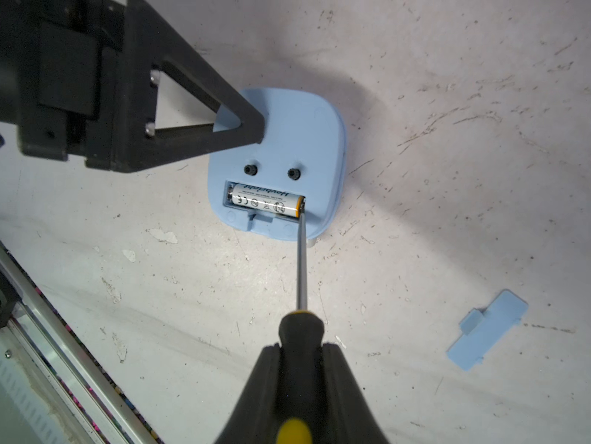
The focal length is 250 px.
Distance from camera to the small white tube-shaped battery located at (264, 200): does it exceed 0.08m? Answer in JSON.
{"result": true}

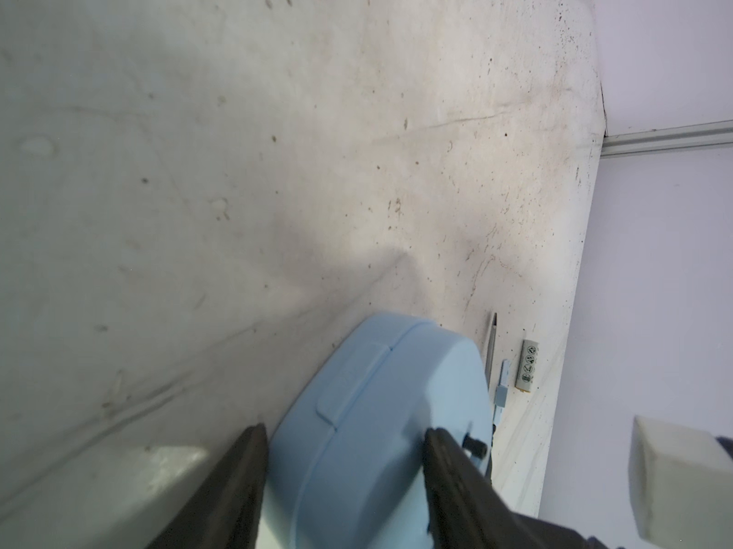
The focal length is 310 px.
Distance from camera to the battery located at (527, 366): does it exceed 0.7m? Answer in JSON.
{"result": false}

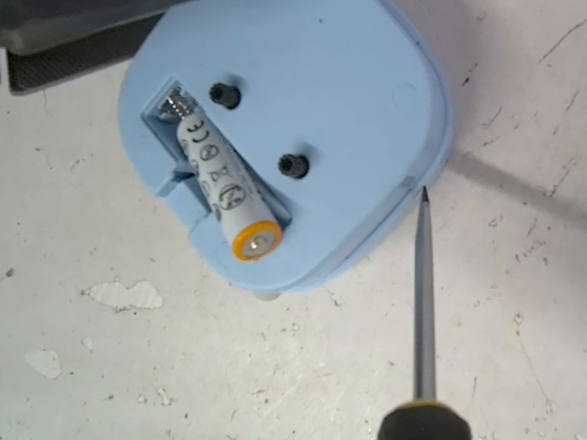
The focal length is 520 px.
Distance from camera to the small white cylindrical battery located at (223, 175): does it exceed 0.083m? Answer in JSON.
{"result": true}

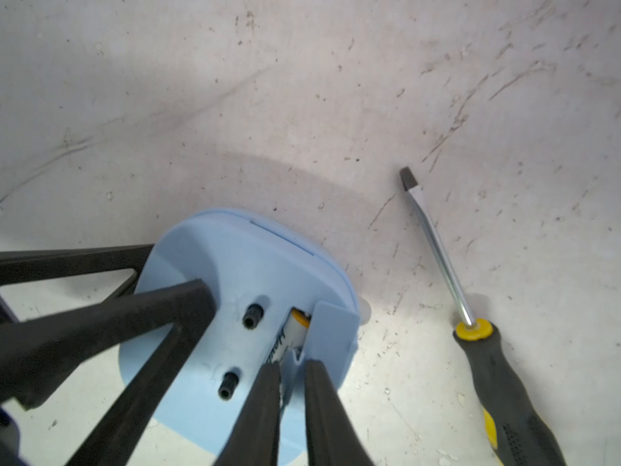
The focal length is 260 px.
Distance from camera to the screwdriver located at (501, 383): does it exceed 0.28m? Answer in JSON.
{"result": false}

